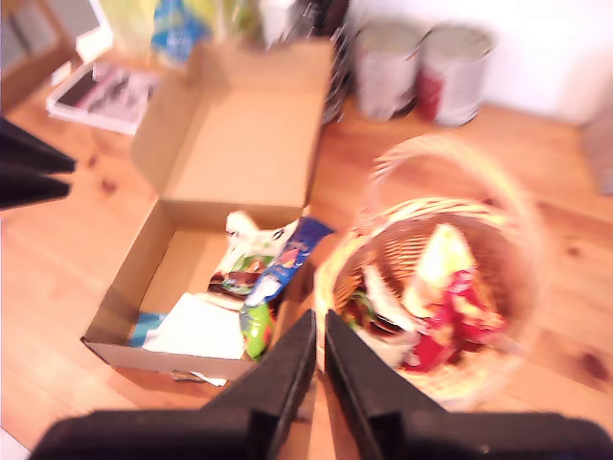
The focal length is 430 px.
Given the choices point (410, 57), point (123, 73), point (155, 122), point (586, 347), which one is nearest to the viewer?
point (586, 347)

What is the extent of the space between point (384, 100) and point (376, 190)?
35.6 centimetres

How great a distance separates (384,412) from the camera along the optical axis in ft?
0.245

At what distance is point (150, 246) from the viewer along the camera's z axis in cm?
53.7

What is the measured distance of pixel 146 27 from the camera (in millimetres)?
795

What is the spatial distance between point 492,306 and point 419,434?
43.9cm

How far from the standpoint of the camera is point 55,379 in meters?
0.477

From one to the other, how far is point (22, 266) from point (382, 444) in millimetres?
655

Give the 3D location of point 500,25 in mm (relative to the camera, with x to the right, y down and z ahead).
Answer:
(265, -293, 616)

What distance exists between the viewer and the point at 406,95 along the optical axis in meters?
0.680

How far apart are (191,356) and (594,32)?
2.065ft

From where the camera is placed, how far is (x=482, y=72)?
24.43 inches

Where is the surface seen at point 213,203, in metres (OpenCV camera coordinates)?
(-0.125, -0.036, 0.543)

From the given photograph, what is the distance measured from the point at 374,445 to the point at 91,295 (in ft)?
1.824

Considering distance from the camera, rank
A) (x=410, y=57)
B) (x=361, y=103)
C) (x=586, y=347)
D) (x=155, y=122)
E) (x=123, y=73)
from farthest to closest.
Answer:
1. (x=123, y=73)
2. (x=361, y=103)
3. (x=410, y=57)
4. (x=155, y=122)
5. (x=586, y=347)

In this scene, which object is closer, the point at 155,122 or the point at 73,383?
the point at 73,383

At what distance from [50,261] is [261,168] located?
0.313m

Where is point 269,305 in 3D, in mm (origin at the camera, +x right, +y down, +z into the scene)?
(-42, 70, 417)

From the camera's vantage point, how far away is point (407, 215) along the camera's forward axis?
428mm

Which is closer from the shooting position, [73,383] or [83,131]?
[73,383]

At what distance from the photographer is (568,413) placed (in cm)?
41.3

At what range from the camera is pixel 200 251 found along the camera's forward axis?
571mm
